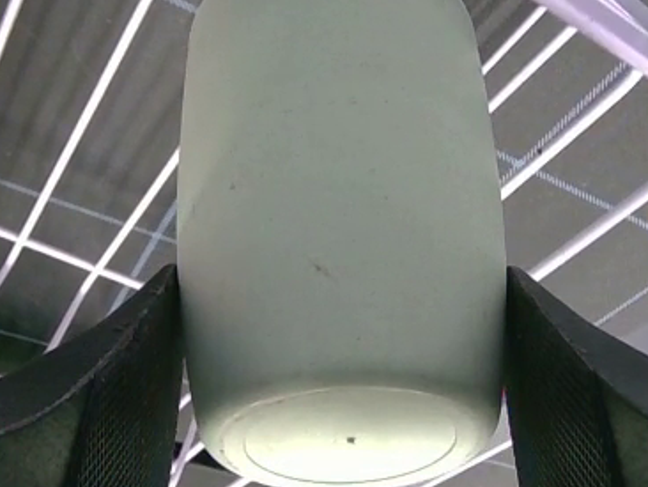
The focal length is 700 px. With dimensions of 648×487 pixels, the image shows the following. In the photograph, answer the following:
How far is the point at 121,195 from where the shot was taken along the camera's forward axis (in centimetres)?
27.9

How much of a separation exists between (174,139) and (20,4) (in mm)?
67

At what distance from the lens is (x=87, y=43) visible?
225mm

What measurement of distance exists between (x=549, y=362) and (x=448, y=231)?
2.7cm

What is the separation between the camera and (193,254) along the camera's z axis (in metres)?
0.126

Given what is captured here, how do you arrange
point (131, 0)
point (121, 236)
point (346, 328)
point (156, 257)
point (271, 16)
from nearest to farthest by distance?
point (346, 328) < point (271, 16) < point (131, 0) < point (121, 236) < point (156, 257)

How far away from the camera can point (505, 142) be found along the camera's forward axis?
10.00 inches

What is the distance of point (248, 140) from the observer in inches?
4.84

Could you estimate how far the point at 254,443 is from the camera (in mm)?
124

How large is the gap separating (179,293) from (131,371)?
0.030 metres

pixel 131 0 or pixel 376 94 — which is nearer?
pixel 376 94

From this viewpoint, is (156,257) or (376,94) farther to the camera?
(156,257)

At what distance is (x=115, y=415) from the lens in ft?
0.319

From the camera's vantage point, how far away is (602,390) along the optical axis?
8.4 centimetres

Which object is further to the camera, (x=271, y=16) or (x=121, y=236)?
(x=121, y=236)

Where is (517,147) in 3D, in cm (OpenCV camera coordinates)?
(7.3, -3.6, 25.6)

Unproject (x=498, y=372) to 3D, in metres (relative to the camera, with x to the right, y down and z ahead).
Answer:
(0.031, 0.023, 0.124)

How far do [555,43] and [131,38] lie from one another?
0.131 metres

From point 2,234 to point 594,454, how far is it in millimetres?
234

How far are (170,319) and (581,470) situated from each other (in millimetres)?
72

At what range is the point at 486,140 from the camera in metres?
0.137

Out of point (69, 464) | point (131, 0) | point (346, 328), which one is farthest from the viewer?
point (131, 0)

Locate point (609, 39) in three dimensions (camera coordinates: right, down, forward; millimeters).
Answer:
(37, -26, 87)
